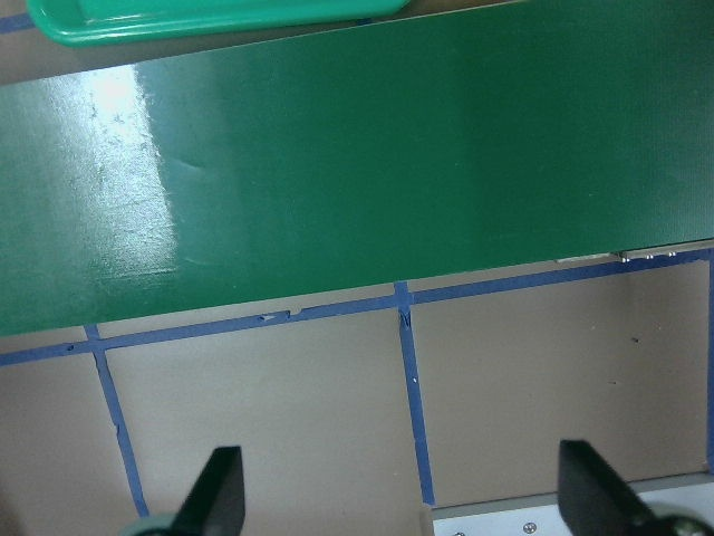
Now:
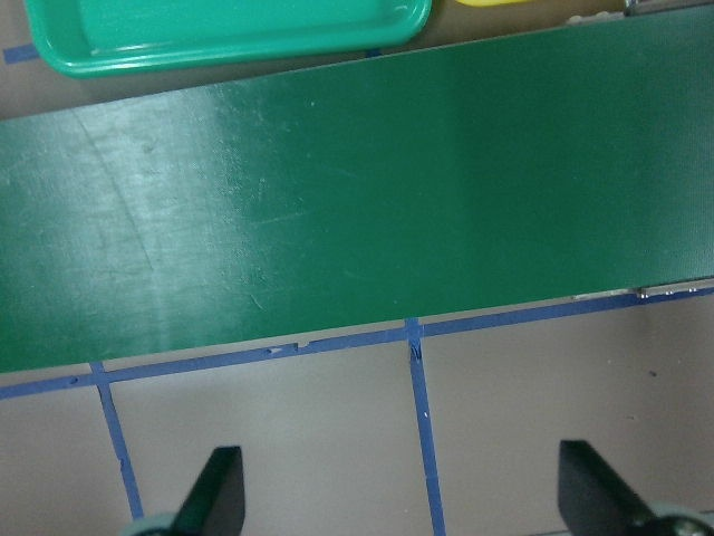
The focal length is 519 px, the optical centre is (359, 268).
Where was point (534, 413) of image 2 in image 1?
[520, 379]
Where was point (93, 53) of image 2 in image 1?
[87, 22]
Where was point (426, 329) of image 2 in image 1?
[415, 297]
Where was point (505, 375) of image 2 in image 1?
[492, 341]
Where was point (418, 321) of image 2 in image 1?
[408, 288]
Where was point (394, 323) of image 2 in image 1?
[384, 288]
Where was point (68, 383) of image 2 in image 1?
[64, 350]
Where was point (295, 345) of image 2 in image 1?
[287, 313]
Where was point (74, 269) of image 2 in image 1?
[70, 233]
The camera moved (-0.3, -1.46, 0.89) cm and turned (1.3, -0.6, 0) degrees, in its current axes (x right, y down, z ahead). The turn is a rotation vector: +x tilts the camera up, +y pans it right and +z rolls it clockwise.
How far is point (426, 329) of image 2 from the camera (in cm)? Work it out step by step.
Match in image 1: (415, 297)
Lens distortion: small
Corrected for the turn = (415, 297) rotated by (-1.3, 0.6, 0) degrees = (421, 309)
Disparity in y = 309 − 329 = -20 px
Pixels from centre = 309 − 268 = 41 px
Depth = (focal length × move down − pixels from centre × move ahead) ÷ disparity = (519 × (-1.46) − 41 × 0.89) ÷ (-20) = (-757.74 − 36.49) ÷ (-20) = -794.23 ÷ (-20) = 39.7 cm
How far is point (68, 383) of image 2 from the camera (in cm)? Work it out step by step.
Match in image 1: (64, 350)
Lens distortion: small
Corrected for the turn = (64, 350) rotated by (-1.3, 0.6, 0) degrees = (70, 362)
Disparity in y = 362 − 383 = -21 px
Pixels from centre = 362 − 268 = 94 px
Depth = (focal length × move down − pixels from centre × move ahead) ÷ disparity = (519 × (-1.46) − 94 × 0.89) ÷ (-21) = (-757.74 − 83.66) ÷ (-21) = -841.4 ÷ (-21) = 40.1 cm
